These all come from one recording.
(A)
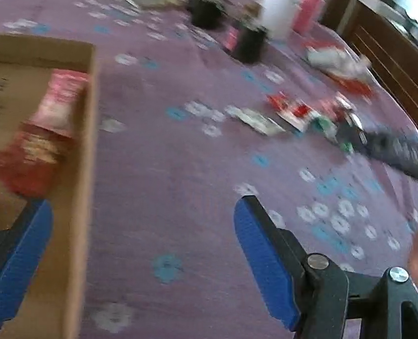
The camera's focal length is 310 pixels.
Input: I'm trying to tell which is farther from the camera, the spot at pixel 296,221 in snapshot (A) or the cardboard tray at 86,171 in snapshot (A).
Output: It's the spot at pixel 296,221 in snapshot (A).
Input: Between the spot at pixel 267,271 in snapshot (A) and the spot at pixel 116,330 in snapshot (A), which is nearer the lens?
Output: The spot at pixel 267,271 in snapshot (A), by the look of it.
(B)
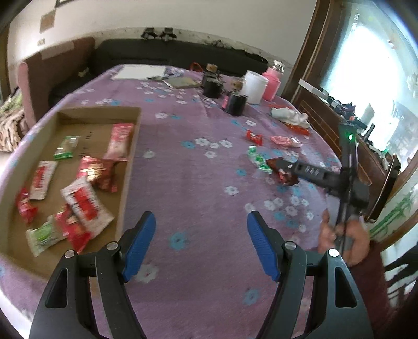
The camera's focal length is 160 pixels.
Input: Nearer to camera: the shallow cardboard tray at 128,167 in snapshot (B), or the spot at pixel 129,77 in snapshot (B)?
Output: Should be the shallow cardboard tray at 128,167 in snapshot (B).
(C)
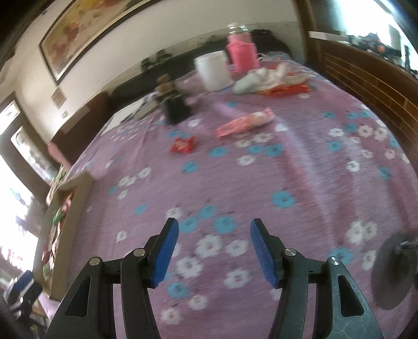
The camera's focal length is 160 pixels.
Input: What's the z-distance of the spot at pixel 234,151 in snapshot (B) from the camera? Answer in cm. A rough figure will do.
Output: I'd say 31cm.
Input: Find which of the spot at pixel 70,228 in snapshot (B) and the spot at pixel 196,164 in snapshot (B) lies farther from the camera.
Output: The spot at pixel 196,164 in snapshot (B) is deeper.
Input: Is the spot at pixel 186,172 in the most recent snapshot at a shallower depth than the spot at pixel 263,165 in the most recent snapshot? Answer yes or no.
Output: No.
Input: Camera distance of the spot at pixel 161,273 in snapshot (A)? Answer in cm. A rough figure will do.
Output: Looks like 21cm.
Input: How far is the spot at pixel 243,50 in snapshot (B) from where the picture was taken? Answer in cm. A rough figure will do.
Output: Roughly 128cm.
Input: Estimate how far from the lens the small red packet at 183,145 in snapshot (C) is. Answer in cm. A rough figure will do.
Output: Looks like 25cm.
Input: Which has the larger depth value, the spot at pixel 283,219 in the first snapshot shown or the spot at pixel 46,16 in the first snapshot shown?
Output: It's the spot at pixel 46,16 in the first snapshot shown.
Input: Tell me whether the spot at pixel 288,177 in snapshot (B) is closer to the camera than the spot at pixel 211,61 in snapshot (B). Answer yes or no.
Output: Yes.
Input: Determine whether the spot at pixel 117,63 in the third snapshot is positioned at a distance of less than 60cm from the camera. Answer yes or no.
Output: No.
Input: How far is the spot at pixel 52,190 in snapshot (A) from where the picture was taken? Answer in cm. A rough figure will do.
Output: That's 21cm.
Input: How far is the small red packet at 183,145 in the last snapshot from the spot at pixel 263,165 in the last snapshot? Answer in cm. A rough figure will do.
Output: About 13cm, straight-line.
